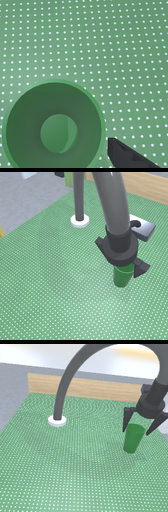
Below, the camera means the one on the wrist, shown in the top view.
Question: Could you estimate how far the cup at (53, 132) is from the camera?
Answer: About 234 millimetres

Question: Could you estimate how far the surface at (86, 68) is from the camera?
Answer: About 265 millimetres

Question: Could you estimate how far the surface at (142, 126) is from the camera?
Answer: About 250 millimetres

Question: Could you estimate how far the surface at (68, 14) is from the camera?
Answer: About 288 millimetres

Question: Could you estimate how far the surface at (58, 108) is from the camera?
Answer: About 214 millimetres

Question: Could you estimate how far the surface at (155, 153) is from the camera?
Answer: About 242 millimetres

